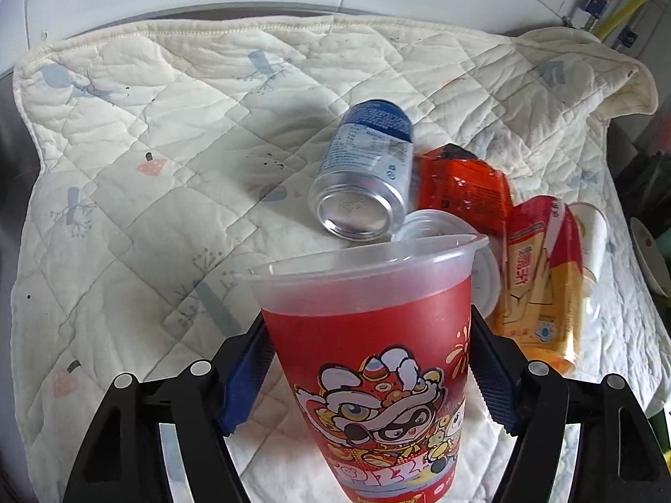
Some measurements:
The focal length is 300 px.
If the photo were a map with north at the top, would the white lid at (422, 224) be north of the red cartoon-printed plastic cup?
Yes
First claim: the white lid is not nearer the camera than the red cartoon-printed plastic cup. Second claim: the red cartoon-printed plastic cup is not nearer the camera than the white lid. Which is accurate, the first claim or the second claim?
The first claim
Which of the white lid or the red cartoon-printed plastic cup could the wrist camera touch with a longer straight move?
The white lid
